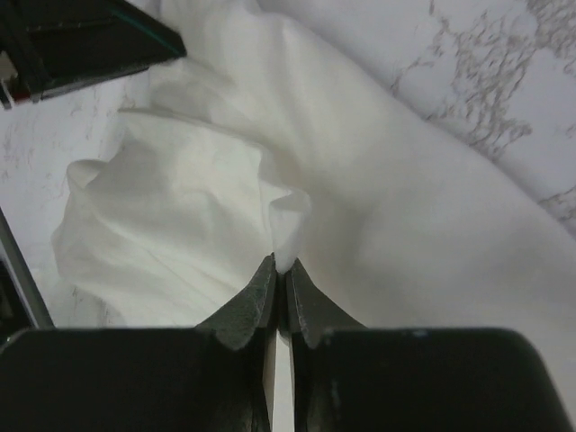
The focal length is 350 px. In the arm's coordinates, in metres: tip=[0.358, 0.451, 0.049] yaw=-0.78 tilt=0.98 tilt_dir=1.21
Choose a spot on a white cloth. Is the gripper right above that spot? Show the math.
White cloth: at (423, 238)
Where the gripper would land: (311, 258)
Gap right in the picture: about 0.052 m
Gap up in the picture: about 0.012 m
Picture right, in the arm's axes = (cos(yaw), sin(yaw)) = (cos(-0.78), sin(-0.78)) = (0.711, -0.703)
Picture up, in the arm's axes = (-sin(yaw), cos(yaw)) = (0.703, 0.711)
Move = gap right * picture right + gap up * picture up = 0.052 * (0.711, -0.703) + 0.012 * (0.703, 0.711) = (0.045, -0.028) m
Target = tip + move = (0.358, 0.451) + (0.045, -0.028) = (0.403, 0.423) m
Length of the move = sqrt(0.045^2 + (-0.028)^2) = 0.053 m
Lined up (within 0.02 m)? 0.053 >= 0.02, so no
